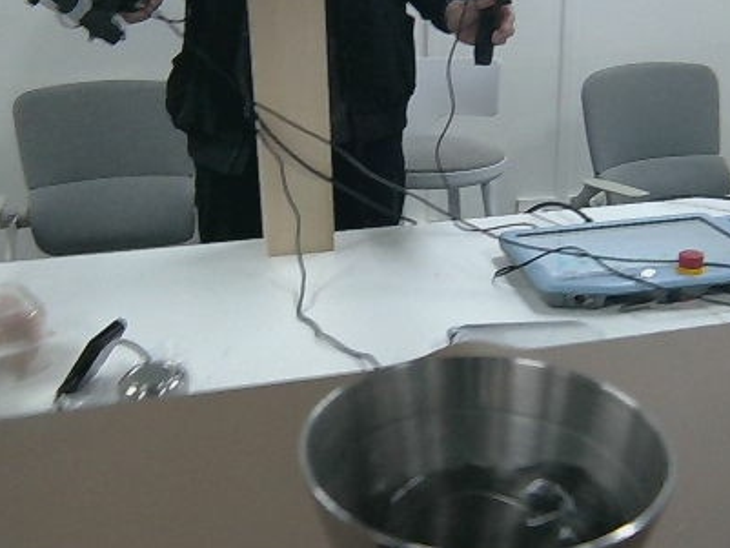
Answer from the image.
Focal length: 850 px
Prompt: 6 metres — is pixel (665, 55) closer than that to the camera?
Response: Yes

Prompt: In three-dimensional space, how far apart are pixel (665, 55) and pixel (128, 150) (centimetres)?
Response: 164 centimetres

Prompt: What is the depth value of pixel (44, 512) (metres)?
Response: 0.45 metres

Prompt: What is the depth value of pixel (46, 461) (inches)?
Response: 20 inches

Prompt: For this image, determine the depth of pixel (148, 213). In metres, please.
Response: 2.19 metres

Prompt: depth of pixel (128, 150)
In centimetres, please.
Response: 219 centimetres

